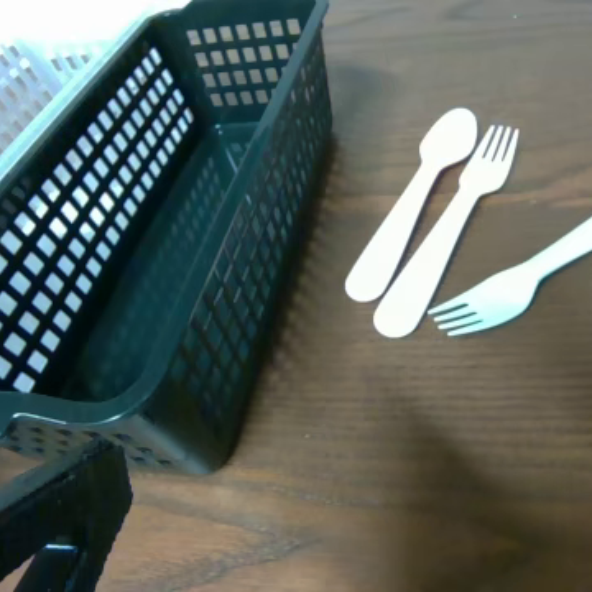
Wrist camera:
1. Which image direction, right or left, takes a centred tool toward the black basket near (73, 331)?
left
2. If the image centre were the origin and the x-axis pointed right, would the black basket near (73, 331)'s x value be positive or negative?
negative
